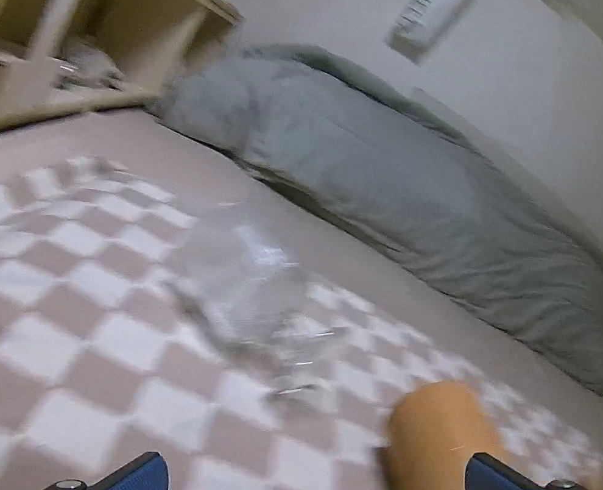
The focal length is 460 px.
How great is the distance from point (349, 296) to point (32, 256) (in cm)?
33.2

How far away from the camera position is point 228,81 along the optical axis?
999 mm

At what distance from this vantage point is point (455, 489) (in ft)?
0.681

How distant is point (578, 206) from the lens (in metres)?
1.439

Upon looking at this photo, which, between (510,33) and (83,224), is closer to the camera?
(83,224)

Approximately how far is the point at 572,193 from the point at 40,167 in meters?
1.587

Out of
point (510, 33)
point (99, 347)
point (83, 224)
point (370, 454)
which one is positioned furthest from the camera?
point (510, 33)

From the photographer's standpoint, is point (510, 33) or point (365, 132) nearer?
point (365, 132)

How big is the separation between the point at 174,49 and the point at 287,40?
43.0 centimetres

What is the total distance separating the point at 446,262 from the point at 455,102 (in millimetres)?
602

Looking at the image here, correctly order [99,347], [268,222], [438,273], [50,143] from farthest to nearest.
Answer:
[438,273]
[268,222]
[50,143]
[99,347]

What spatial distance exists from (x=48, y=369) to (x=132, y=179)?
0.302 metres

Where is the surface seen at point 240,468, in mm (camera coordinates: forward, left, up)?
(214, 33, -114)

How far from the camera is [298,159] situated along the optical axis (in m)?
1.013

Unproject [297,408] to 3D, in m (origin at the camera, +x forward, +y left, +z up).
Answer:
(0.284, 0.003, -0.106)

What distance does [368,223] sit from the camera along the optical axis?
1061mm

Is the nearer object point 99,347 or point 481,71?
point 99,347

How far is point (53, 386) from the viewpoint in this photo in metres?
0.195

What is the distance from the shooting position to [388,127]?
1173 mm

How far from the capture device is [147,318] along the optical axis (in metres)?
0.281

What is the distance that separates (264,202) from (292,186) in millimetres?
136

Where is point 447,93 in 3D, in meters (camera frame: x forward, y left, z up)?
(1.367, -0.455, 0.508)

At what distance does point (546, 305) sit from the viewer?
1.162 m
